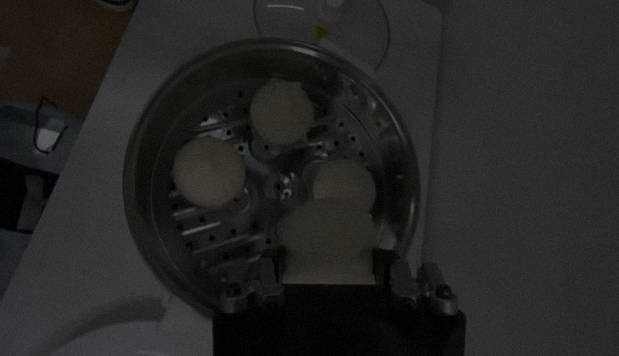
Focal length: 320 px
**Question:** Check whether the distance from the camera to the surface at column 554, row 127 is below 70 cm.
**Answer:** Yes

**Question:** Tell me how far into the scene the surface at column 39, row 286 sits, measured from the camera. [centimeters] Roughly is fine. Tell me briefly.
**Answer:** Close to 42 cm.

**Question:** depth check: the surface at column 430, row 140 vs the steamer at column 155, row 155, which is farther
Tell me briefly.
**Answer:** the surface at column 430, row 140

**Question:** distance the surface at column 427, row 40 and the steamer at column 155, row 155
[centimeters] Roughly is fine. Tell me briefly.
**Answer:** Looks like 61 cm.

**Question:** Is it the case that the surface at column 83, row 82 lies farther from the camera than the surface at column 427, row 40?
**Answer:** Yes

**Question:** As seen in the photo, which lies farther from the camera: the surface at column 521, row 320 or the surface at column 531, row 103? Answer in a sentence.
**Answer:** The farther one is the surface at column 531, row 103.

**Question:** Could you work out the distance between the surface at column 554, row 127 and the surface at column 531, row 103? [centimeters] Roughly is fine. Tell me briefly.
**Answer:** ~6 cm

